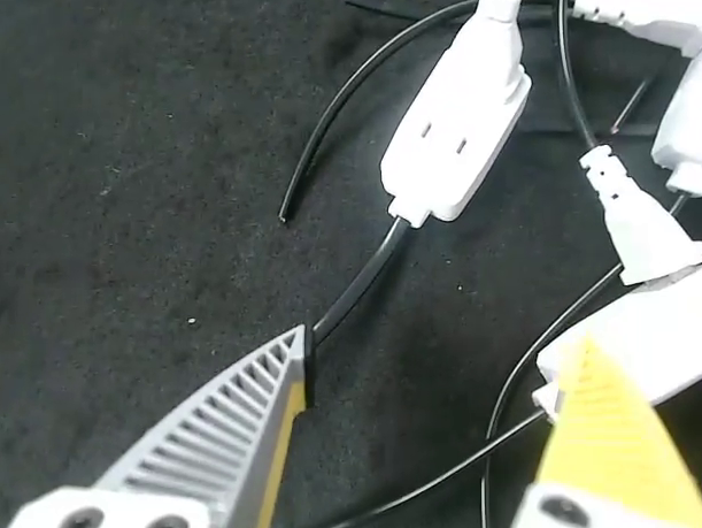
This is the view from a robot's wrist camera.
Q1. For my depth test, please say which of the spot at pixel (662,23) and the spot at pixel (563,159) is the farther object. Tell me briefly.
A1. Probably the spot at pixel (563,159).

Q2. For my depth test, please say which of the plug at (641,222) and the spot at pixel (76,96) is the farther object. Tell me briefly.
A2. Probably the spot at pixel (76,96).

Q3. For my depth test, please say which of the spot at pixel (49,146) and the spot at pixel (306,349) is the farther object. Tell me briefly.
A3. Probably the spot at pixel (49,146).

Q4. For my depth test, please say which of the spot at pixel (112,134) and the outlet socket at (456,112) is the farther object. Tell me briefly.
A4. Probably the spot at pixel (112,134).

